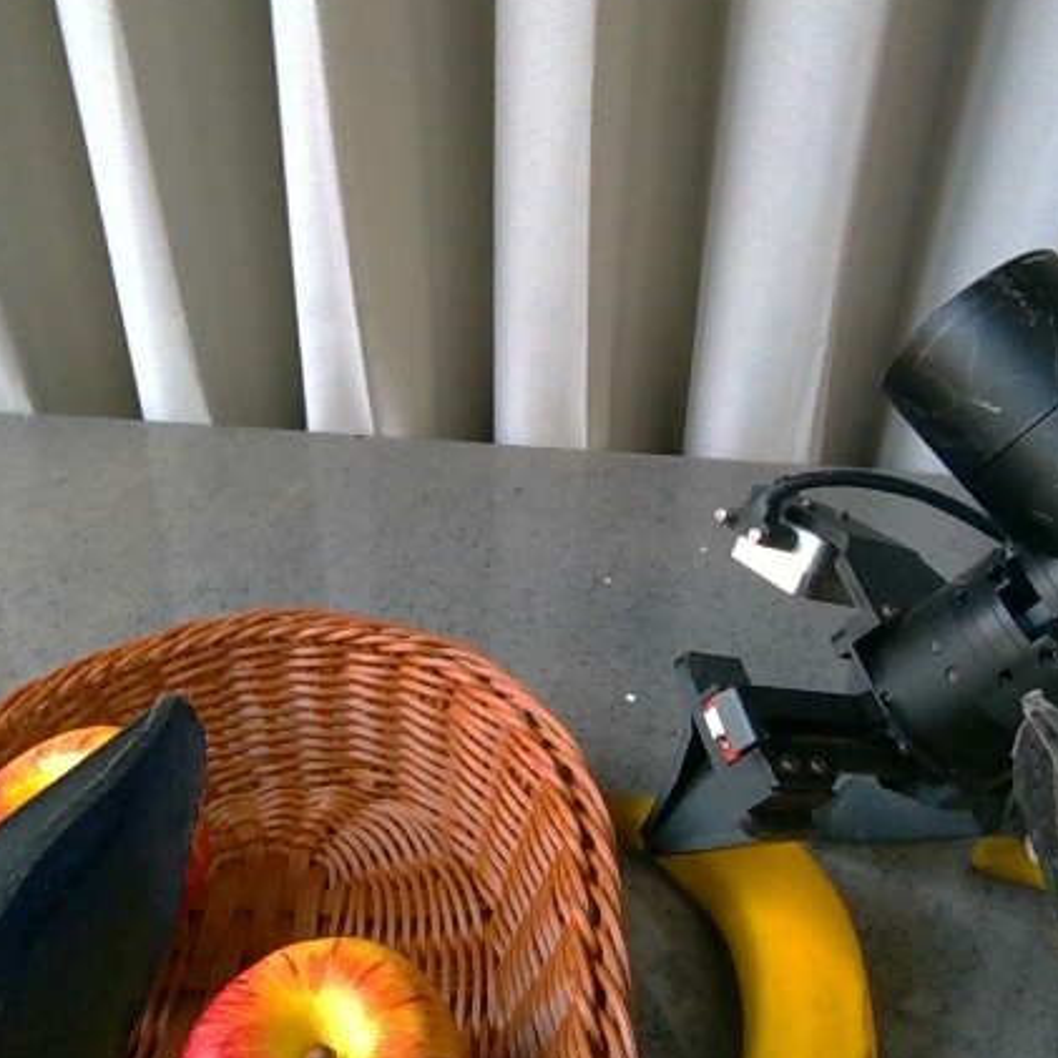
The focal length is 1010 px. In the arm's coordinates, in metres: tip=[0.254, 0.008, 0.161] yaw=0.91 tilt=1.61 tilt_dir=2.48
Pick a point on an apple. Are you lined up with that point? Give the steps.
Apple: pixel (327, 1024)
Going straight down, the gripper lands: below the picture
Offset right in the picture: about -0.048 m
Offset up in the picture: about 0.080 m
Picture right, in the arm's axes = (cos(yaw), sin(yaw)) = (cos(0.91), sin(0.91)) = (0.614, 0.790)
Picture up, in the arm's axes = (-sin(yaw), cos(yaw)) = (-0.790, 0.614)
Move = offset right * picture right + offset up * picture up = -0.048 * (0.614, 0.790) + 0.080 * (-0.790, 0.614) = (-0.093, 0.011) m
Goal = tip + move = (0.254, 0.008) + (-0.093, 0.011) = (0.161, 0.019) m
Length of the move = sqrt((-0.093)^2 + 0.011^2) = 0.094 m
Lined up (within 0.02 m)? 0.094 >= 0.02, so no
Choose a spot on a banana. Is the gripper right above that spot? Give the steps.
Banana: pixel (770, 898)
Going straight down, the gripper lands: below the picture
Offset right in the picture: about 0.083 m
Offset up in the picture: about 0.153 m
Picture right, in the arm's axes = (cos(yaw), sin(yaw)) = (cos(0.91), sin(0.91)) = (0.614, 0.790)
Picture up, in the arm's axes = (-sin(yaw), cos(yaw)) = (-0.790, 0.614)
Move = offset right * picture right + offset up * picture up = 0.083 * (0.614, 0.790) + 0.153 * (-0.790, 0.614) = (-0.070, 0.160) m
Goal = tip + move = (0.254, 0.008) + (-0.070, 0.160) = (0.184, 0.168) m
Length of the move = sqrt((-0.070)^2 + 0.160^2) = 0.175 m
Lined up (within 0.02 m)? 0.175 >= 0.02, so no
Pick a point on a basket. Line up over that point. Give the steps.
Basket: pixel (395, 797)
Going straight down, the gripper lands: below the picture
Offset right in the picture: about -0.046 m
Offset up in the picture: about 0.217 m
Picture right, in the arm's axes = (cos(yaw), sin(yaw)) = (cos(0.91), sin(0.91)) = (0.614, 0.790)
Picture up, in the arm's axes = (-sin(yaw), cos(yaw)) = (-0.790, 0.614)
Move = offset right * picture right + offset up * picture up = -0.046 * (0.614, 0.790) + 0.217 * (-0.790, 0.614) = (-0.200, 0.097) m
Goal = tip + move = (0.254, 0.008) + (-0.200, 0.097) = (0.054, 0.105) m
Length of the move = sqrt((-0.200)^2 + 0.097^2) = 0.222 m
Lined up already (within 0.02 m)? 0.222 >= 0.02, so no
